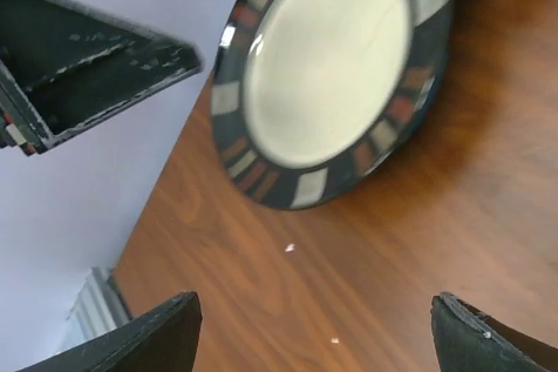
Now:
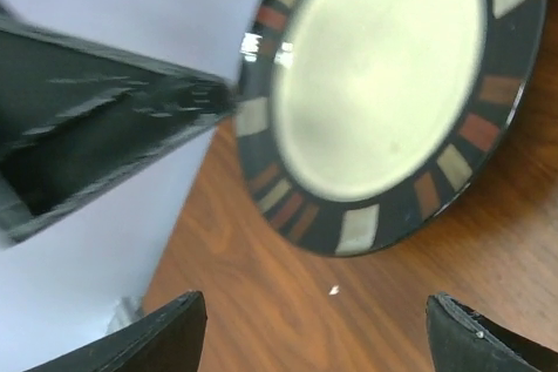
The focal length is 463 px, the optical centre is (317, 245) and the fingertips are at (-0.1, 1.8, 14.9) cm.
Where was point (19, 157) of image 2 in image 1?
[42, 90]
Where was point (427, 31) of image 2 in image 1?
[369, 33]
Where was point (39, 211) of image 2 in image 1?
[55, 131]
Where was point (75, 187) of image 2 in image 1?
[82, 115]
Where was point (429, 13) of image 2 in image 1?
[371, 19]
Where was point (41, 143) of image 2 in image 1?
[58, 81]
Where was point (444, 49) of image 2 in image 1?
[381, 48]
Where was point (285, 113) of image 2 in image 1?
[254, 94]
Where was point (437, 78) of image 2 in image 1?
[375, 69]
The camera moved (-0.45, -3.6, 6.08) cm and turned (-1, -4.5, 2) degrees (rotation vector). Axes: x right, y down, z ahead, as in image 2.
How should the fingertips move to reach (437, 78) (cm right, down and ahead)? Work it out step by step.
Match in image 1: (375, 69)
Lens distortion: small
Corrected for the turn = (375, 69) rotated by (1, 4.5, -2) degrees = (406, 55)
Shift in x = 406 − 437 = -31 px
Pixels from centre = 406 − 317 = 89 px
Depth = (focal length × move right − pixels from centre × move ahead) / shift = (463 × (-0.45) − 89 × 6.08) / (-31) = (-208.35 − 541.12) / (-31) = -749.47 / (-31) = 24.2 cm
Right of the camera = (x − centre x) × depth / focal length = (437 − 317) × 24.2 / 463 = 6.3 cm
Down from the camera = (y − centre y) × depth / focal length = (78 − 245) × 24.2 / 463 = -8.7 cm
From the fingertips = (right, down, depth) − fingertips = (6.3, -8.7, 24.2) − (-0.1, 1.8, 14.9) = (6.4, -10.5, 9.3) cm
Between the fingers? no
